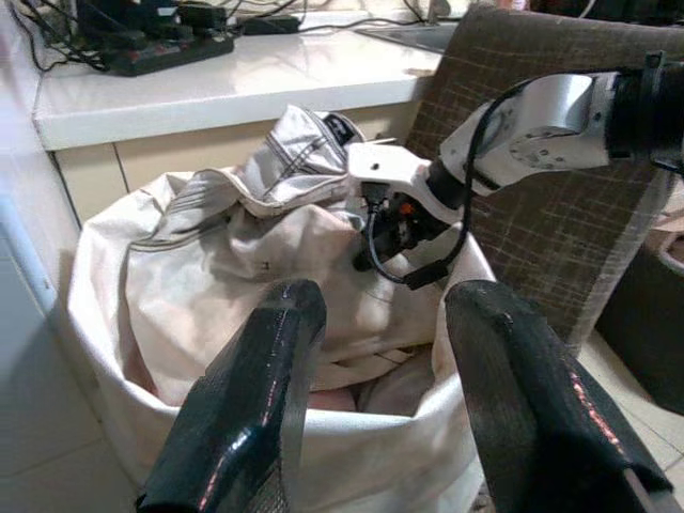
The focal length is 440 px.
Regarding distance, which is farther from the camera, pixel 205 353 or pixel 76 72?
pixel 76 72

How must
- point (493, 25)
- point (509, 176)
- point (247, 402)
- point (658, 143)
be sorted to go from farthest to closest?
point (493, 25)
point (509, 176)
point (658, 143)
point (247, 402)

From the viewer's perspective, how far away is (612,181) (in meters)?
0.443

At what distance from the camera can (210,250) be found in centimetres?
44.2

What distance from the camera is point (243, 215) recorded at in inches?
17.36

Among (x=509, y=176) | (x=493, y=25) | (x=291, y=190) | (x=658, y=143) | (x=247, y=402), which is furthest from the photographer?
(x=493, y=25)

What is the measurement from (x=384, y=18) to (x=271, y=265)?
1025 millimetres

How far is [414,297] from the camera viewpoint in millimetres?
416

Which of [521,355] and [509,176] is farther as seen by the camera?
[509,176]

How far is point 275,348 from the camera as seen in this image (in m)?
0.069

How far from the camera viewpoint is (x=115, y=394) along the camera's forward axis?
261 mm

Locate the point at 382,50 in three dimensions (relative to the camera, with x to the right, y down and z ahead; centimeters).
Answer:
(7.0, -40.2, 84.8)

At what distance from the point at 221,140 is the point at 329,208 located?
209 millimetres

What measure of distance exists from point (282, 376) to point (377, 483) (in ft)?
0.821

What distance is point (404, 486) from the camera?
0.294 metres

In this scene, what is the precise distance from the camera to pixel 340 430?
242mm

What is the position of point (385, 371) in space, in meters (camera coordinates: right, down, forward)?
(0.036, 0.107, 0.404)

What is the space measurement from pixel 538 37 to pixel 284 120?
0.324 meters

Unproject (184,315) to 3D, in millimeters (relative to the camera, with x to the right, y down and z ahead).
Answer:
(-144, 53, 386)

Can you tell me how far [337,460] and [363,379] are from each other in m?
0.143

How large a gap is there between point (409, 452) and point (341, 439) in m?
0.052

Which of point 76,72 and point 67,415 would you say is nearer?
point 67,415

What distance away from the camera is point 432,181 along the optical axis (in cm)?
35.7
